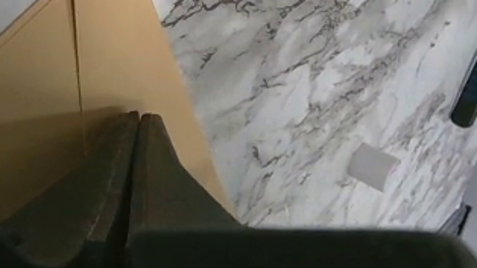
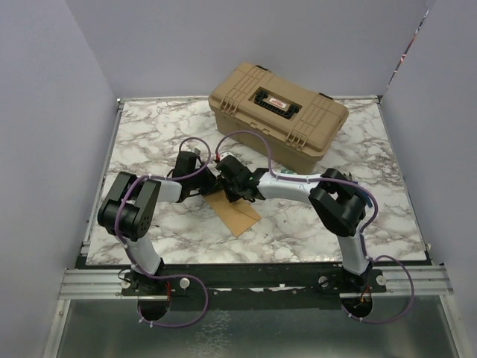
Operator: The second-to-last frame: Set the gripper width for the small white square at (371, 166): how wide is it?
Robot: About 0.020 meters
